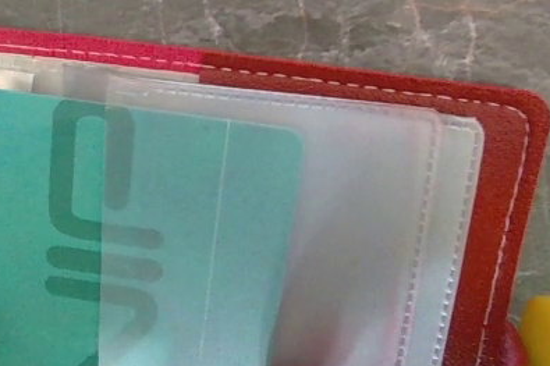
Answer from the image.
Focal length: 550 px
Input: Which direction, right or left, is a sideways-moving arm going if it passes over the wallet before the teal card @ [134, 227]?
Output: left
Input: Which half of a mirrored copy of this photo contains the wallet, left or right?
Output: left
